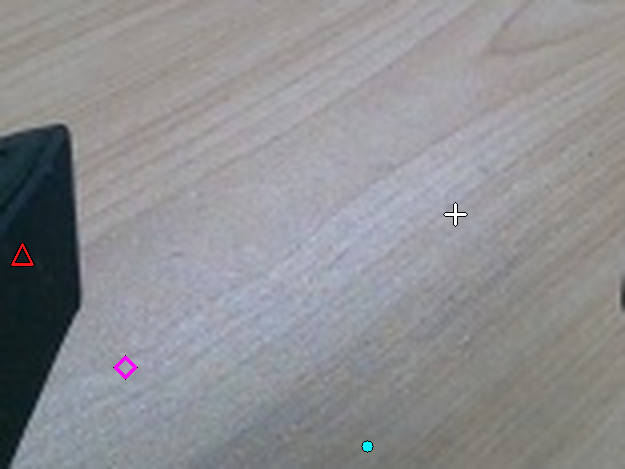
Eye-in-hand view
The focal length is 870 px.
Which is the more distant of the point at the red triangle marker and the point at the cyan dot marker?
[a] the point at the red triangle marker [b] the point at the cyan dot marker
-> [b] the point at the cyan dot marker
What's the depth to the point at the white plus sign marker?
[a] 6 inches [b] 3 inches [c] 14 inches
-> [a] 6 inches
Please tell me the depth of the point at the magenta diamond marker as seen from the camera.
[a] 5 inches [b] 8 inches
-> [a] 5 inches
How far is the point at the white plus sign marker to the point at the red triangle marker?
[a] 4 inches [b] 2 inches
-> [a] 4 inches
